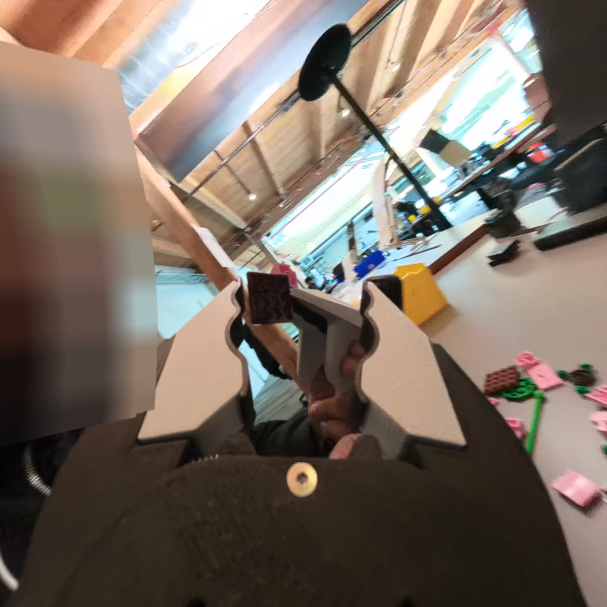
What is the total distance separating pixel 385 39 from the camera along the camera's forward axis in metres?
3.971

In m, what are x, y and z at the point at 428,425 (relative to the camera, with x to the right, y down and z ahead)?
(0.031, 0.030, 0.064)

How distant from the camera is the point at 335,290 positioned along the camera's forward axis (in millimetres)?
2331

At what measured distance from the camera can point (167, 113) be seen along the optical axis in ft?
7.066

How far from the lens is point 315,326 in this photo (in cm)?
20.5

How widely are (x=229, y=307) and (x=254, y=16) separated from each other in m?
2.753

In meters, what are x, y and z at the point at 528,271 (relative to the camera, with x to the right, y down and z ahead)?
(0.371, -0.053, 0.420)

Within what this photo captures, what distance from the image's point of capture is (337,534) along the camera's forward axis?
43mm

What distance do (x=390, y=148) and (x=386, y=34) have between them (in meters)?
4.007

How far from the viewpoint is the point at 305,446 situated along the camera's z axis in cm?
30.8

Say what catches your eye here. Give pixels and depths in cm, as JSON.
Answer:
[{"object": "grey table", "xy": [476, 345], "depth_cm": 35.1}, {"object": "yellow bin", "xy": [422, 294], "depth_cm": 51.7}, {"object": "brown plate", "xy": [500, 379], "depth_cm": 25.9}, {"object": "green stem", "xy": [533, 423], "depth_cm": 20.6}]

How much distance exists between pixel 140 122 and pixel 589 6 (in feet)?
8.822

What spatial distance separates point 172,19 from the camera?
154.8 centimetres

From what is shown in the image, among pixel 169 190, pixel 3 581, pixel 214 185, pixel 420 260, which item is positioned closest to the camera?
pixel 3 581

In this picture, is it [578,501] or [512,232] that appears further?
[512,232]

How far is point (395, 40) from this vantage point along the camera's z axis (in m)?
4.451

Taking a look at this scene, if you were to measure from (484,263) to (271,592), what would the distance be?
2.295 feet

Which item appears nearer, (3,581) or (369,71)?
(3,581)
